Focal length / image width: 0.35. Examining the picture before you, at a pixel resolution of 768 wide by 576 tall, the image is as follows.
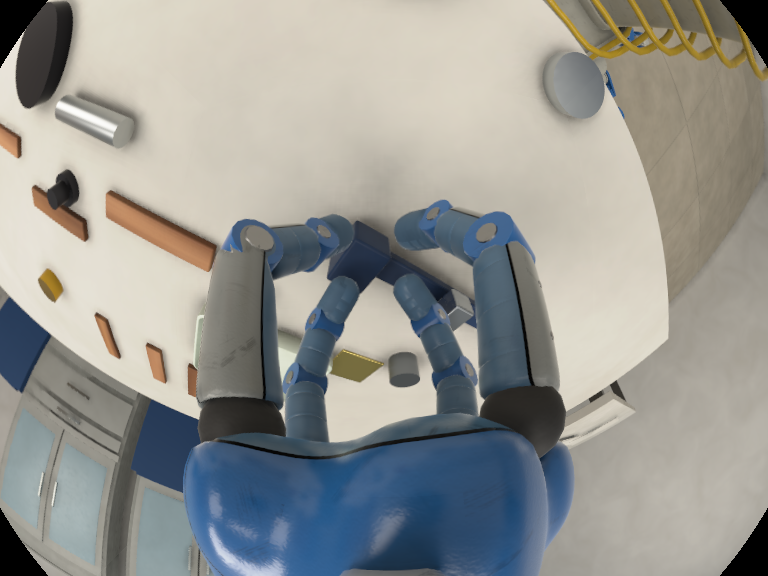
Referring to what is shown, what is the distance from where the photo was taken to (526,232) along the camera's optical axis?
180 mm

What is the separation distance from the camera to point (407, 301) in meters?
0.141

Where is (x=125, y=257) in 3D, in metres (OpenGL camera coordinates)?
(-0.249, 0.029, -0.169)

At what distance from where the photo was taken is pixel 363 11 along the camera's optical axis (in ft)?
0.274

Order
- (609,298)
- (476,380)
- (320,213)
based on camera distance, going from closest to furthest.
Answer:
(476,380)
(320,213)
(609,298)

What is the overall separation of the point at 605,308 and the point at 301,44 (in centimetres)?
38.9

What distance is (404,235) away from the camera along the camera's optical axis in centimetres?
11.6

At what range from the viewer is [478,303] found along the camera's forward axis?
64mm

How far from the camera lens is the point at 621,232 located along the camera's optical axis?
0.178 meters

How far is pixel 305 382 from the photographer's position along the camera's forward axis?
0.381ft

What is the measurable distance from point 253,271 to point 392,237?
0.424ft

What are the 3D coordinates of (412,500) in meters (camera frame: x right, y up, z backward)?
(0.003, -0.023, -0.022)

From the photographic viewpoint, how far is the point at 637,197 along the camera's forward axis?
0.153 metres

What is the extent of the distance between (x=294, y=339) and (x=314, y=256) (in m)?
0.171

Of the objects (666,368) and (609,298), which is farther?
(666,368)

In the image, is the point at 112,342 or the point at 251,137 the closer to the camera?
the point at 251,137

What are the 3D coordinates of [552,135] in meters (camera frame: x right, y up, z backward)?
(0.110, 0.099, -0.129)

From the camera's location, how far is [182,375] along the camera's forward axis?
0.313 meters

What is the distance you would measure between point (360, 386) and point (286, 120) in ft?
0.977

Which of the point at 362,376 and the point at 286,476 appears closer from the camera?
the point at 286,476

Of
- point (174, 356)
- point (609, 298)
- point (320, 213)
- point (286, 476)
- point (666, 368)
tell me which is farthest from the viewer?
point (666, 368)

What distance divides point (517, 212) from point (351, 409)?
1.137ft

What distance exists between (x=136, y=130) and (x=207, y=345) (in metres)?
0.189
